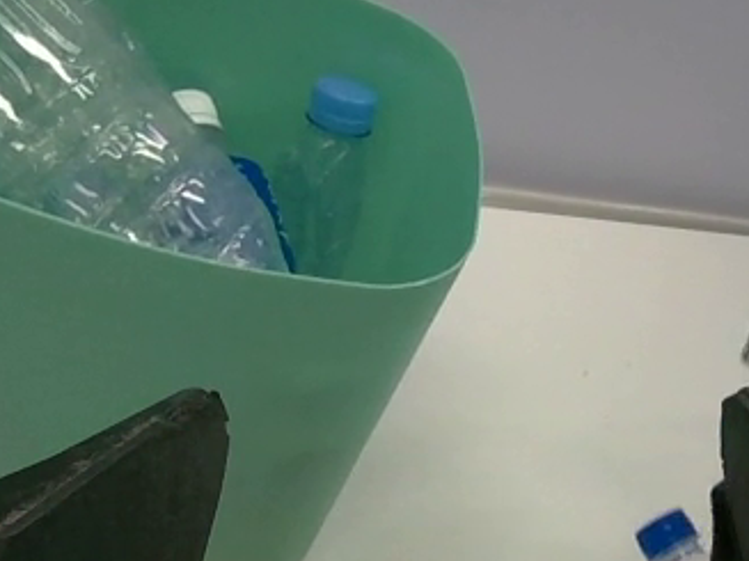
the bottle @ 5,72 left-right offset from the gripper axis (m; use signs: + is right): -0.15
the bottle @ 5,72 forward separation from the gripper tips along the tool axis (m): 0.15
